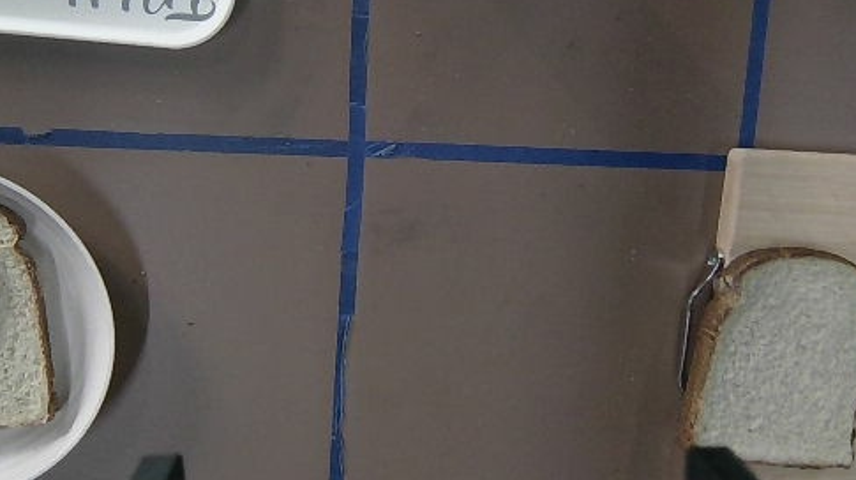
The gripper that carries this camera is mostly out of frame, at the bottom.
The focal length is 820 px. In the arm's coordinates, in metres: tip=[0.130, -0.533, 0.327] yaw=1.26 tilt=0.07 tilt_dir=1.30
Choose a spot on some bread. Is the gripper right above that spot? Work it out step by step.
Bread: pixel (786, 332)
Where the gripper would land: (355, 221)
Gap right in the picture ≈ 0.256 m
Gap up in the picture ≈ -0.070 m
Picture right, in the arm's axes = (cos(yaw), sin(yaw)) = (cos(1.26), sin(1.26)) = (0.306, 0.952)
Picture up, in the arm's axes = (-sin(yaw), cos(yaw)) = (-0.952, 0.306)
Move = gap right × picture right + gap up × picture up = 0.256 × (0.306, 0.952) + (-0.070) × (-0.952, 0.306) = (0.145, 0.222) m
New position = tip + move = (0.130, -0.533) + (0.145, 0.222) = (0.275, -0.311) m
Length of the move = √(0.145² + 0.222²) = 0.265 m
Lined up (within 0.02 m)? 0.265 ≥ 0.02, so no
